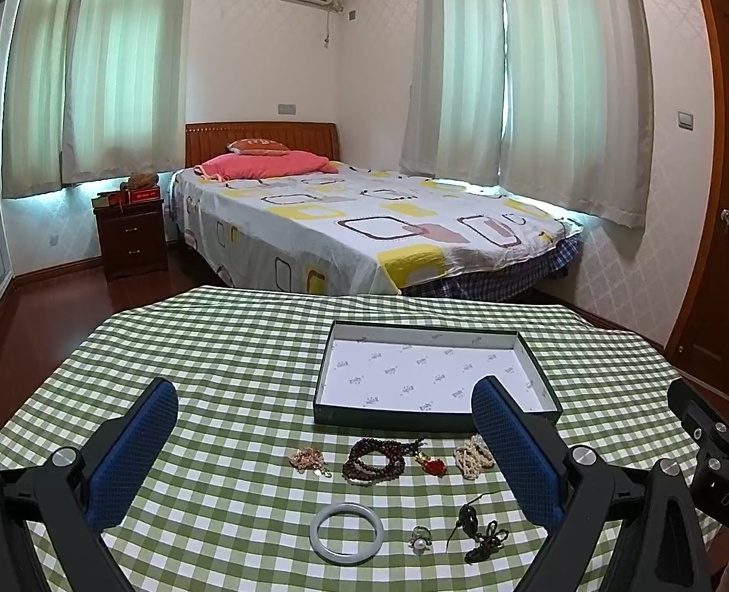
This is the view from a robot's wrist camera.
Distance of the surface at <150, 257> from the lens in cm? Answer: 198 centimeters.
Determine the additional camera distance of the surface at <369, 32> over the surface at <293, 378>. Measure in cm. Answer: 184 centimeters.
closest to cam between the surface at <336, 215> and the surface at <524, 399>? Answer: The surface at <524, 399>.
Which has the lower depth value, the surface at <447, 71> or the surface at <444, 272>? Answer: The surface at <444, 272>.
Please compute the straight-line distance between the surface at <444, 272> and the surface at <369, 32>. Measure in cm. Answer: 253 centimeters.
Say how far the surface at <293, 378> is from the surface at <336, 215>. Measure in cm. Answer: 73 centimeters.
